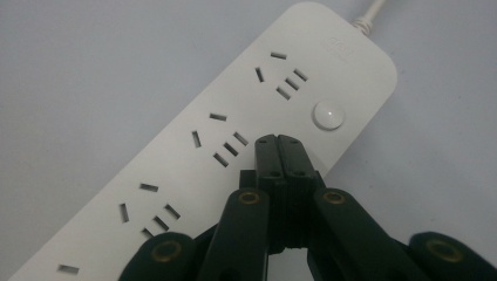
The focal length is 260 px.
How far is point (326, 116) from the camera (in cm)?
11.6
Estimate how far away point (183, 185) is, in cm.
10.8
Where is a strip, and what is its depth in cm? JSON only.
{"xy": [177, 176], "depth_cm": 10.8}
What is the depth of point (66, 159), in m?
0.137
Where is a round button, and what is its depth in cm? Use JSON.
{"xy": [328, 114], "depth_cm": 11.6}
